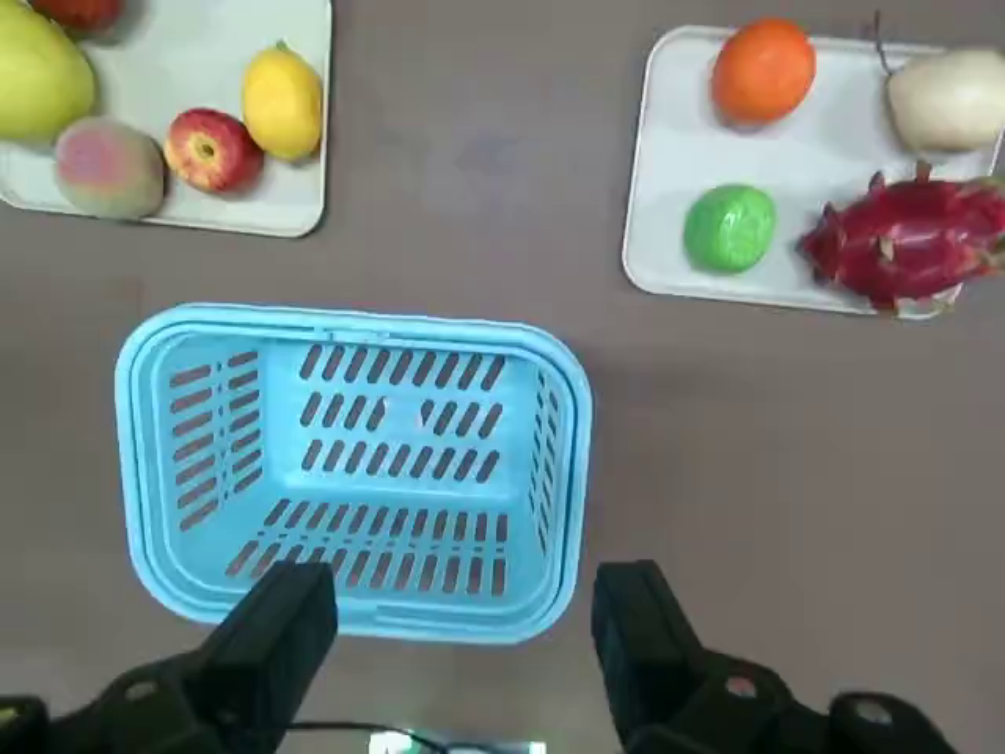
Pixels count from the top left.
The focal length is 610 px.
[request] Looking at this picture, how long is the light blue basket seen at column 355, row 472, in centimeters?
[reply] 32.3 cm
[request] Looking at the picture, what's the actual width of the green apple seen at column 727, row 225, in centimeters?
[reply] 7.4 cm
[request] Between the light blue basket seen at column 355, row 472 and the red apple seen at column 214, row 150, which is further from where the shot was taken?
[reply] the light blue basket
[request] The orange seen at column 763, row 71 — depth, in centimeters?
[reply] 45.0 cm
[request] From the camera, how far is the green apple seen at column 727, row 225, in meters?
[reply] 0.478 m
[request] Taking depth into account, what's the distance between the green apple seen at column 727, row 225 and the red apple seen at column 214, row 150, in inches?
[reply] 16.4 in
